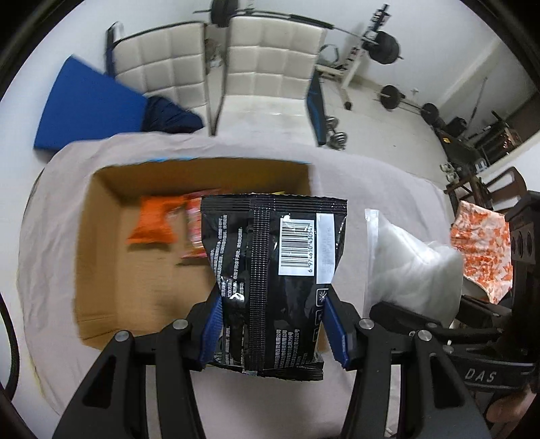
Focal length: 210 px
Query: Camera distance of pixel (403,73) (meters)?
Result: 1.471 meters.
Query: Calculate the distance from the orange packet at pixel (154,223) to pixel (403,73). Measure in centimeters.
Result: 270.0 centimeters.
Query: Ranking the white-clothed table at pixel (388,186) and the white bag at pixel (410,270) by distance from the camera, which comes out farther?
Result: The white-clothed table.
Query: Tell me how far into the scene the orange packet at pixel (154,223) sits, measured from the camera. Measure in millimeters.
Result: 264 millimeters.
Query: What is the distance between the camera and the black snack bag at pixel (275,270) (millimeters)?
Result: 98 millimeters.
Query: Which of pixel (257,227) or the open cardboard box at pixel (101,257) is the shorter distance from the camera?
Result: Pixel (257,227).
